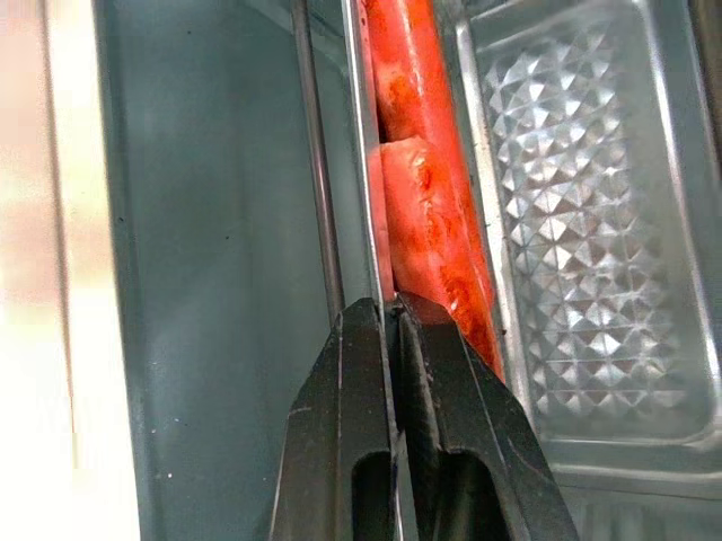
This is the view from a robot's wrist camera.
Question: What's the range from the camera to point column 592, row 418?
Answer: 21.6 cm

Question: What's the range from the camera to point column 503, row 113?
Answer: 22.9 cm

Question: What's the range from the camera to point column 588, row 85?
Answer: 21.0 cm

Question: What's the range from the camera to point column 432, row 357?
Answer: 7.0 cm

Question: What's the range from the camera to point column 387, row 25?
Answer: 10.7 cm

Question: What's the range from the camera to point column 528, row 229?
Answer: 22.4 cm

